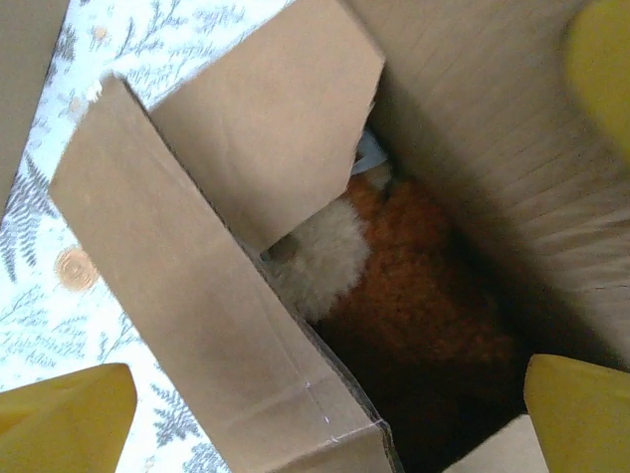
distance from camera to the plush located at [415, 296] in inches?
=> 7.8in, roughly.
So how much further back is the spot at [161, 74] than the spot at [366, 296], then in inches?
=> Approximately 4.4in.
Need to know if the spot at [345, 281] is further from the camera than the spot at [218, 166]. Reply YES or NO.
=> YES
Distance of the spot at [268, 431] from the lens in inches?
=> It's 5.2in away.
How far back from the lens is the spot at [316, 385] in inches?
=> I'd say 4.7in.
What's the distance between the spot at [316, 385] and the spot at [366, 296] in inches?
=> The distance is about 3.4in.
Report the depth value at the spot at [565, 245]. Answer in inches.
=> Estimated at 4.7in.
Please determine how far apart the plush located at [415, 296] and the spot at [161, 74] are. Answer in inches.
=> The distance is about 10.4in.
